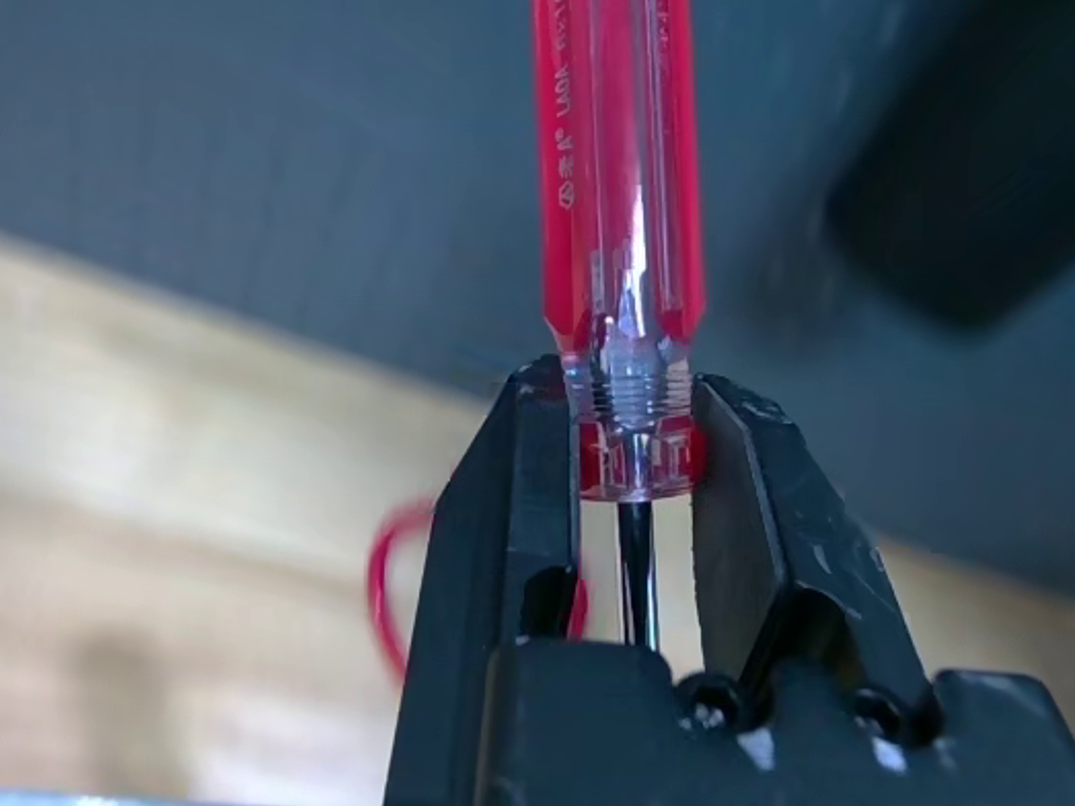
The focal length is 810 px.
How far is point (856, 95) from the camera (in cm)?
27.0
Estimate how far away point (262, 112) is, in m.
0.282
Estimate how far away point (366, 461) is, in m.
0.354
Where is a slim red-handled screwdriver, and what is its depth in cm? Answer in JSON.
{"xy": [619, 206], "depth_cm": 11.3}
